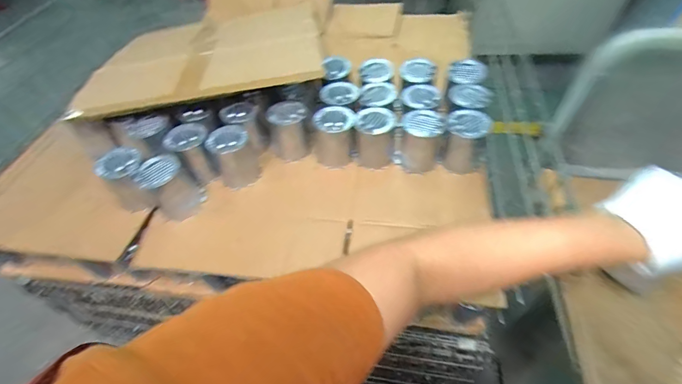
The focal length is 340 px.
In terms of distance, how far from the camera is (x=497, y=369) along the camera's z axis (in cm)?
101.2

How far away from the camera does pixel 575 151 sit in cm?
59.9

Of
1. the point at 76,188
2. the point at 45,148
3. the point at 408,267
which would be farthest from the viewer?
the point at 76,188

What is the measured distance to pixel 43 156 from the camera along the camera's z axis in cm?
82.0

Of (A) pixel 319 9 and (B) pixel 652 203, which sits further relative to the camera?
(A) pixel 319 9

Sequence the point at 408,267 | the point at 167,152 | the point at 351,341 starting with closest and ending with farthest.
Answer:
the point at 351,341 → the point at 408,267 → the point at 167,152

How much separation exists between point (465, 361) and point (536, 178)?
1.473ft

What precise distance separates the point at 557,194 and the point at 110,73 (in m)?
1.009

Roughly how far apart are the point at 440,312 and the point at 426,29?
84.0cm

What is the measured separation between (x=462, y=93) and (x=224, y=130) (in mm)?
546

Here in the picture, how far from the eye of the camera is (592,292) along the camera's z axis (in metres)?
0.443

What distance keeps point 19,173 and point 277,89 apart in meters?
0.654

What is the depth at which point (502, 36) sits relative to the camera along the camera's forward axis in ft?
5.843

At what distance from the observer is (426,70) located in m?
0.830

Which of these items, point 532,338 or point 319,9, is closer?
point 532,338

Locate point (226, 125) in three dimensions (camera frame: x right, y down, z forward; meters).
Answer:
(-0.257, -0.149, 0.767)

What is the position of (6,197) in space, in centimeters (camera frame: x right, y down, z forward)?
(-83.0, 1.3, 85.2)

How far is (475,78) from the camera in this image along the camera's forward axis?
80.2cm

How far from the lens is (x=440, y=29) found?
1071 mm

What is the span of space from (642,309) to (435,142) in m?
0.446

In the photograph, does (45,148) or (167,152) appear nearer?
(167,152)

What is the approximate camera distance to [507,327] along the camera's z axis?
0.959 metres

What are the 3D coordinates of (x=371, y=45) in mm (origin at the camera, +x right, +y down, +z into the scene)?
(92, -444, 1038)
